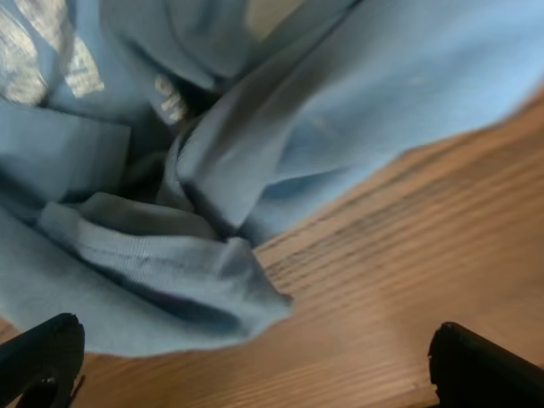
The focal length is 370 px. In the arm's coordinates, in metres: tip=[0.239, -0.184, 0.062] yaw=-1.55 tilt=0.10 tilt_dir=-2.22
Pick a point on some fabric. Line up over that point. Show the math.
Fabric: at (124, 139)
Where the gripper would land: (249, 257)
Offset right in the picture ≈ -0.043 m
Offset up in the picture ≈ 0.030 m
Picture right, in the arm's axes = (cos(yaw), sin(yaw)) = (cos(-1.55), sin(-1.55)) = (0.021, -1.000)
Picture up, in the arm's axes = (-sin(yaw), cos(yaw)) = (1.000, 0.021)
Move = offset right * picture right + offset up * picture up = -0.043 * (0.021, -1.000) + 0.030 * (1.000, 0.021) = (0.029, 0.044) m
Target = tip + move = (0.239, -0.184) + (0.029, 0.044) = (0.268, -0.140) m
Length of the move = sqrt(0.029^2 + 0.044^2) = 0.053 m
Lined up already (within 0.02 m)? 0.053 >= 0.02, so no
